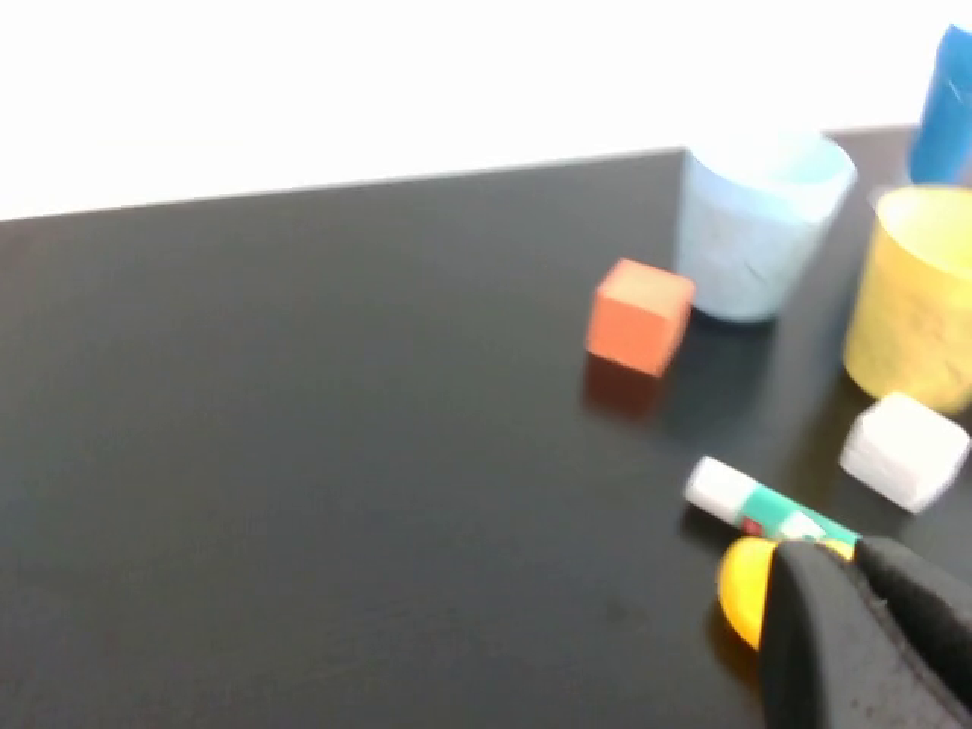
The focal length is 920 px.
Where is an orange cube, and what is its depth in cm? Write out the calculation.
Location: (640, 316)
Edge pixels: (622, 366), (654, 268)
Size in pixels = sqrt((654 - 622)^2 + (366 - 268)^2) = 103 px
Physical size ≈ 5.0 cm
Depth = focal length * physical size / size in pixels = 920 * 5.0 / 103 = 44.7 cm
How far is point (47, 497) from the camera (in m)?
0.368
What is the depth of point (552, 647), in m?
0.319
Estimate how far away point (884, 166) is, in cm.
65.9
